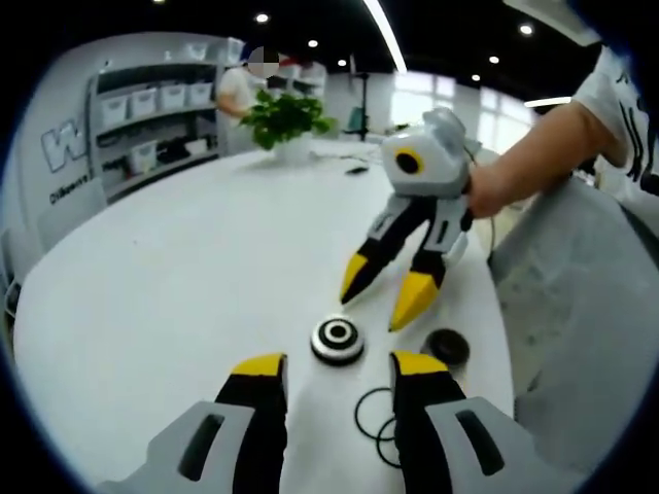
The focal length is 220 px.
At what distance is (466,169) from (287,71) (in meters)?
3.758

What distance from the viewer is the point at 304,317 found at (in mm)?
194

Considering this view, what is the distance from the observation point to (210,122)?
2131 mm

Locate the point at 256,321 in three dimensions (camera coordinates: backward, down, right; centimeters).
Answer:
(-18.6, 6.4, -7.2)

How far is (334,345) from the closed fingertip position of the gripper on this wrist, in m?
0.035

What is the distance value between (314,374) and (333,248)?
17.6 cm

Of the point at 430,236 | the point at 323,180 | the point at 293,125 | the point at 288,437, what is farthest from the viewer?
the point at 293,125

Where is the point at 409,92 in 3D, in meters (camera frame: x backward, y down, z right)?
(-3.686, -3.548, 1.644)

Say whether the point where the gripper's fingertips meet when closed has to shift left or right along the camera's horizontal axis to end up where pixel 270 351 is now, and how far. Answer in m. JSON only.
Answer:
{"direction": "left", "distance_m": 0.056}

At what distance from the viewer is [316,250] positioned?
286mm

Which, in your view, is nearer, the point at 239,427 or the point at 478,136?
the point at 239,427

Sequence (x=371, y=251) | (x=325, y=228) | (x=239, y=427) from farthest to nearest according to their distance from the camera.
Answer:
1. (x=325, y=228)
2. (x=371, y=251)
3. (x=239, y=427)

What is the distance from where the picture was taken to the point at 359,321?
19.1 centimetres

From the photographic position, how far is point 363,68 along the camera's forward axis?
3.709 m

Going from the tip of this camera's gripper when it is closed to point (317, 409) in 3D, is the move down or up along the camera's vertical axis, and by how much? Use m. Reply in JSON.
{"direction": "down", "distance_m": 0.049}

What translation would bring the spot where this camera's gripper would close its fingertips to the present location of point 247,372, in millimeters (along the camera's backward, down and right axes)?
(32, -4, -43)

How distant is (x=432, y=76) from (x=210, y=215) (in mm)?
5396

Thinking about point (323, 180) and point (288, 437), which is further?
point (323, 180)

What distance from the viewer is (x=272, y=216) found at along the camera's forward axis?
14.71 inches

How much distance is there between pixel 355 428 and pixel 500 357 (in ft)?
0.490

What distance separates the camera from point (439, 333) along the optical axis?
15.6 centimetres

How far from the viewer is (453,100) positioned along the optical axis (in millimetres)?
3412

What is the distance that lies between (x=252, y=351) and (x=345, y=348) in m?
0.077

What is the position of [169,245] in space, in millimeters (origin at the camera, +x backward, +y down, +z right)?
(-288, -12, -275)

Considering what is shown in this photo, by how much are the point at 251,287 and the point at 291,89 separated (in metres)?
3.778

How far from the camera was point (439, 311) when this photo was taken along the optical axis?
0.660ft

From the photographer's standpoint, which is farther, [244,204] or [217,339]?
[244,204]
